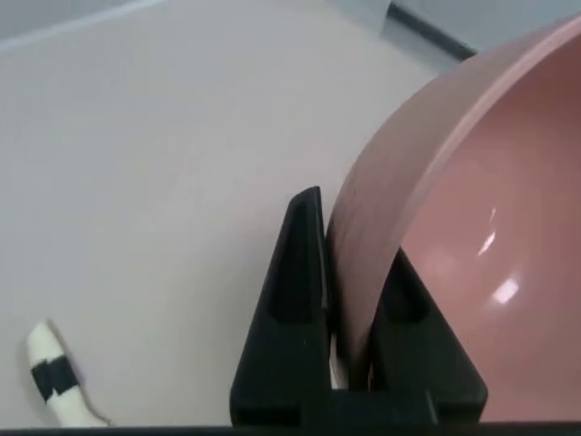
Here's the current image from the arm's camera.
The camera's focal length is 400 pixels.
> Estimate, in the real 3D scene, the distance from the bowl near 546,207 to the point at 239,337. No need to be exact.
about 0.24 m
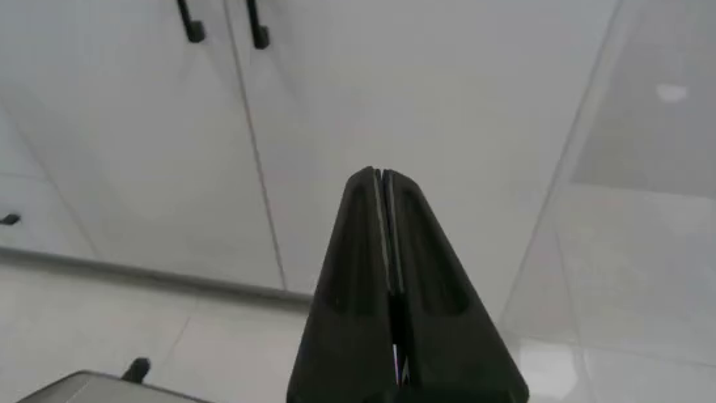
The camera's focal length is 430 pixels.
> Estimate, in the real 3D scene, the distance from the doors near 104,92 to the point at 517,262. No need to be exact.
about 0.63 m
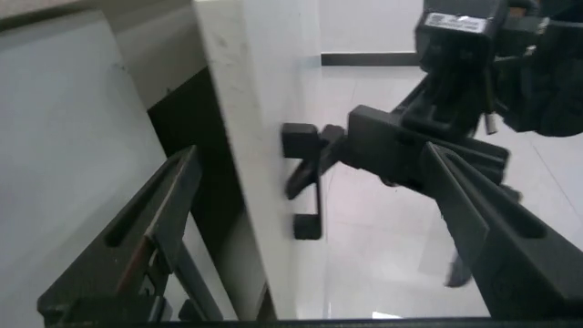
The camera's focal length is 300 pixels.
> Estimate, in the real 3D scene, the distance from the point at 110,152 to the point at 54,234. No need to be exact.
about 0.03 m
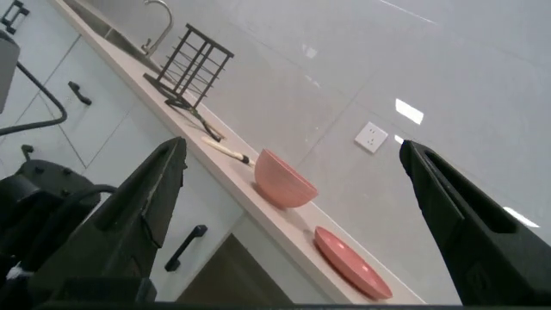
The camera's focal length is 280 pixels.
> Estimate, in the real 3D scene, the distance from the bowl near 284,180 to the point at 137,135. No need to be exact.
about 0.34 m
